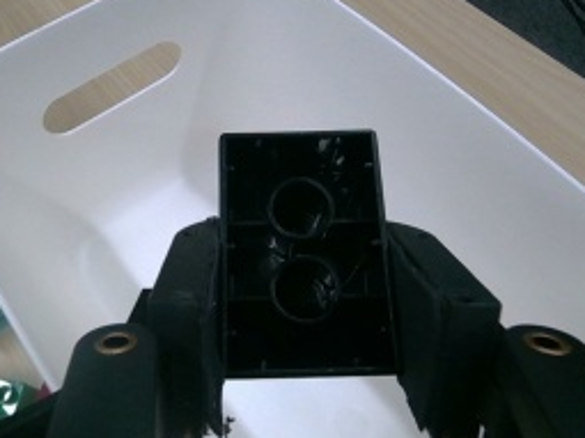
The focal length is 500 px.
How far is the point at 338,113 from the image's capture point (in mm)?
272

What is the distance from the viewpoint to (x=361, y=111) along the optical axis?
0.257 metres

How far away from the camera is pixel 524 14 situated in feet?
4.689

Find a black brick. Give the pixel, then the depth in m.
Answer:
[303,255], 0.087 m

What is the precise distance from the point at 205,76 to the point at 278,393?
19.0 cm

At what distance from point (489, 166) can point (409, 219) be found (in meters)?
0.069

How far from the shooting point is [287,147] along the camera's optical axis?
93mm

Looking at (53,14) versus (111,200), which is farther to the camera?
(53,14)

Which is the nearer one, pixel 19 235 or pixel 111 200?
pixel 19 235

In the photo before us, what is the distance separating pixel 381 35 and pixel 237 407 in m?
0.205

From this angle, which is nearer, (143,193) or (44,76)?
(44,76)

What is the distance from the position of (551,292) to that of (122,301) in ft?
0.746

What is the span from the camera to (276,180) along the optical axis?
9.1 cm

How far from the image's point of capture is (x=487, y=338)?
2.66 inches

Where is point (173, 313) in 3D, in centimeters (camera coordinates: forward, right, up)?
(6.1, -1.5, -1.2)

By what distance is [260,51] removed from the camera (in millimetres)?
282

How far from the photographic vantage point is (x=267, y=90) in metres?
0.302

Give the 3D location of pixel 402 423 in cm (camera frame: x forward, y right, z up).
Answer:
(27.9, 6.1, -11.3)
